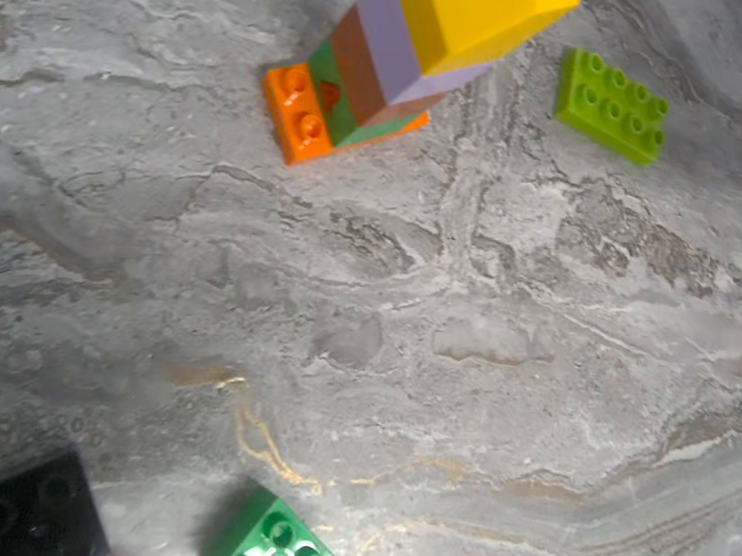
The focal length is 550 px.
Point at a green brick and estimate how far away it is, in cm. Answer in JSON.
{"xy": [609, 106], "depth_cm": 26.1}
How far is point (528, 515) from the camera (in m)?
0.250
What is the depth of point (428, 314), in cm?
23.3
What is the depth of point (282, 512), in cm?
18.5
